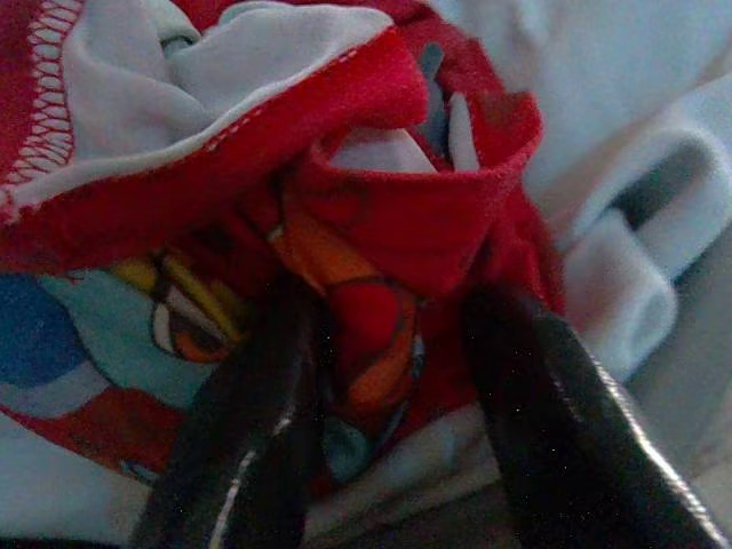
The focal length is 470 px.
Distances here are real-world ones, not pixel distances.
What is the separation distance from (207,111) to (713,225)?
0.314 ft

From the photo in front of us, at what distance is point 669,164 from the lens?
0.305 feet

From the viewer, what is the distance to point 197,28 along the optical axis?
0.095 m

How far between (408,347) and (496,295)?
0.019m

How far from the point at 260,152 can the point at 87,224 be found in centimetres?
2.8

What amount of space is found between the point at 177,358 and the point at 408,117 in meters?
0.061

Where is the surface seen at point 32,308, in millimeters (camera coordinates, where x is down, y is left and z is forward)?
(6, 63, 85)

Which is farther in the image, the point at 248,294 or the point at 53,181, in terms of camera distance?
the point at 248,294

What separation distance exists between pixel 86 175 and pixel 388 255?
4.8 cm

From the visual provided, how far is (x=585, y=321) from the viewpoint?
3.48 inches

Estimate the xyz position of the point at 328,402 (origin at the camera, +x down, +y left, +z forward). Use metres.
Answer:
(0.024, 0.008, 0.085)

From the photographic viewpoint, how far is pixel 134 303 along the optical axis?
0.081 m

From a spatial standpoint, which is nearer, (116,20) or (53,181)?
(53,181)

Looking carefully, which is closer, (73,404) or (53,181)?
(53,181)

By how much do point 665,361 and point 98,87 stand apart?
11.7 centimetres

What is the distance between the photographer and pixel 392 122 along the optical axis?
0.076m

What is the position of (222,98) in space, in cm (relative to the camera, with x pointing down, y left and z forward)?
(-3.1, 2.6, 8.2)

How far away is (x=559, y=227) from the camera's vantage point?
10.1 cm

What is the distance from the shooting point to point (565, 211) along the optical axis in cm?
10.4

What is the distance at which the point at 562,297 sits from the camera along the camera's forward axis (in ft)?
0.306

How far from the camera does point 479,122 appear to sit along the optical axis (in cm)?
9.5
